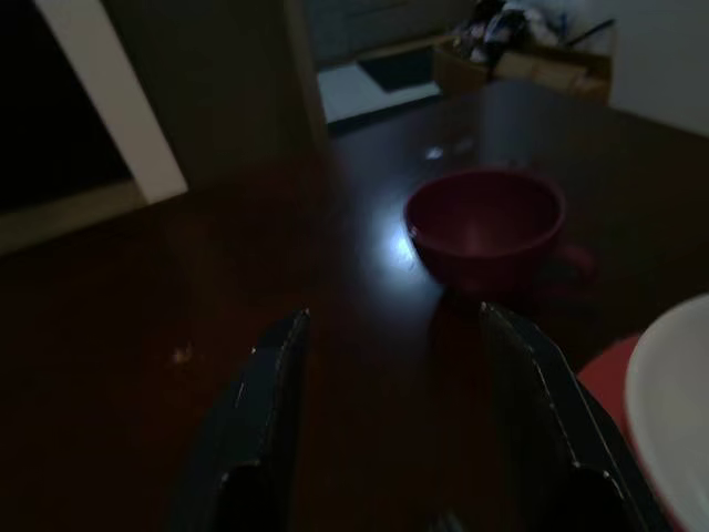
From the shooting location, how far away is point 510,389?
0.09m

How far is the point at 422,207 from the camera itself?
0.30 metres

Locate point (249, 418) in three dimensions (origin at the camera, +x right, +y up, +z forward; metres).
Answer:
(-0.017, -0.023, 0.070)

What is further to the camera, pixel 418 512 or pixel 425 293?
pixel 425 293

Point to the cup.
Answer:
[485, 227]

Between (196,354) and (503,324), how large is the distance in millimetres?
249

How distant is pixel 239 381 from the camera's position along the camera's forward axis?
0.255 ft

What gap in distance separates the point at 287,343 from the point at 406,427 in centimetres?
16.2

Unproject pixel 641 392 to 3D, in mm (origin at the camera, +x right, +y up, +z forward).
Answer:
(110, -49, 179)

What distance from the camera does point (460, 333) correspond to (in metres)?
0.27

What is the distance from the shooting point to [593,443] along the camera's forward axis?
67 mm

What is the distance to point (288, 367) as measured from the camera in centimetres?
8.2

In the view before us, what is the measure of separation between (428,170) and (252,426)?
0.40 metres

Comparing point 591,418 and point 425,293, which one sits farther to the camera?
point 425,293

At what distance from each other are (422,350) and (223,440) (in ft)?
0.69

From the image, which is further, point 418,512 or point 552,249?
point 552,249

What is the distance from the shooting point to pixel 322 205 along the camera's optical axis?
16.55 inches

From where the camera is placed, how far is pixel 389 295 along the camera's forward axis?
0.31m
